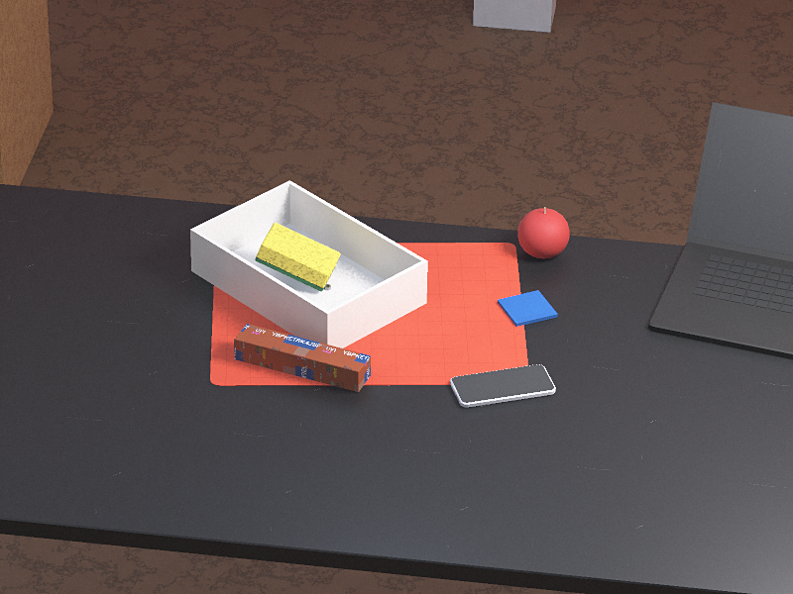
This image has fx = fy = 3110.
What's the distance from my viewpoint to the box @ (302, 357)? Roughly is fine.

about 4.4 meters

depth of the spot at (772, 274)
Roughly is fine.

about 4.7 meters

Find the distance between the phone @ (503, 385) and the sponge @ (297, 256). Roughly is fine.

about 0.4 meters

Estimate the camera's range to the sponge @ (297, 256). Roughly is fine.

about 4.6 meters

How far from the camera would you say the tile @ (527, 308) is? Roughly is fine.

about 4.6 meters

Find the depth of the spot at (245, 409). Roughly is fine.

about 4.4 meters

